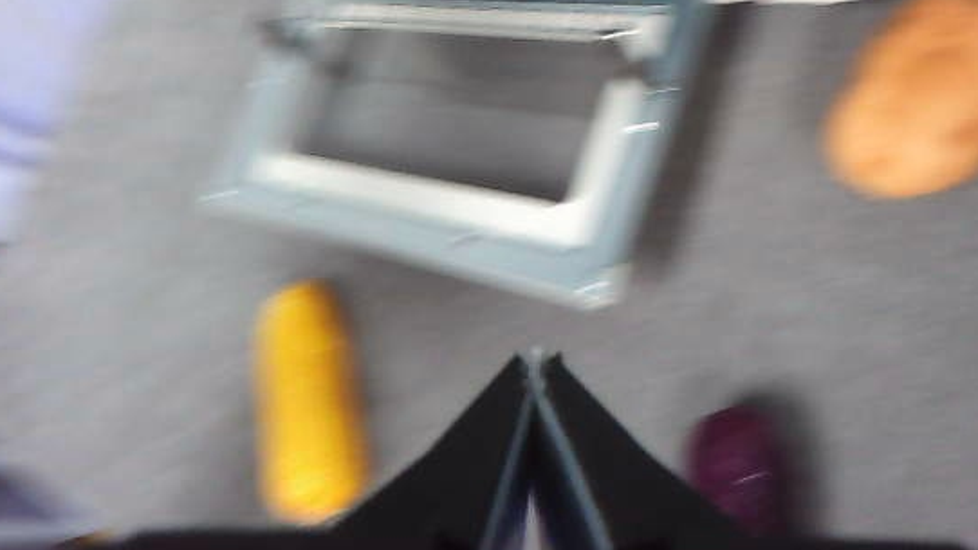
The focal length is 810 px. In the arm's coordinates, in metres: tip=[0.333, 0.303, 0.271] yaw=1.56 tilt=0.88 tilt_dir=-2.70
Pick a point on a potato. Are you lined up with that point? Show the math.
Potato: pixel (937, 87)
Spot straight below the gripper: (822, 489)
Error right in the picture ~ 0.071 m
Error up in the picture ~ 0.138 m
Picture right, in the arm's axes = (cos(yaw), sin(yaw)) = (cos(1.56), sin(1.56)) = (0.011, 1.000)
Picture up, in the arm's axes = (-sin(yaw), cos(yaw)) = (-1.000, 0.011)
Move = error right * picture right + error up * picture up = 0.071 * (0.011, 1.000) + 0.138 * (-1.000, 0.011) = (-0.137, 0.073) m
Goal = tip + move = (0.333, 0.303) + (-0.137, 0.073) = (0.196, 0.376) m
Distance to move = sqrt((-0.137)**2 + 0.073**2) = 0.155 m
Lined up (within 0.02 m)? 0.155 >= 0.02, so no
